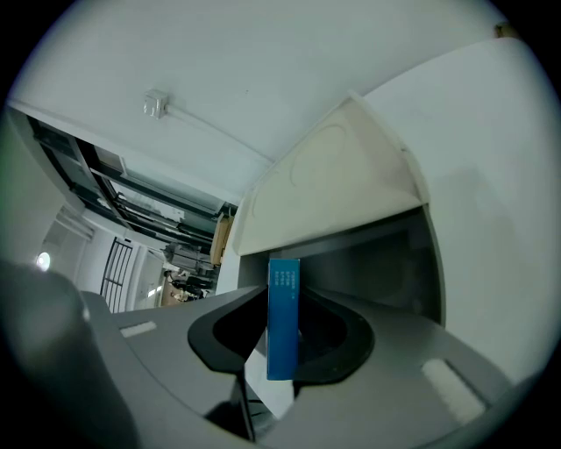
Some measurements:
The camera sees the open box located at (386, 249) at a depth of 0.091 meters.
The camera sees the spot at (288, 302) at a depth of 0.094 meters.
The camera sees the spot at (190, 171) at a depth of 0.547 meters.
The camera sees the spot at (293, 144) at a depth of 0.433 meters.
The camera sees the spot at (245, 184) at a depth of 0.631 meters.
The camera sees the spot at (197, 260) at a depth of 2.778 meters.
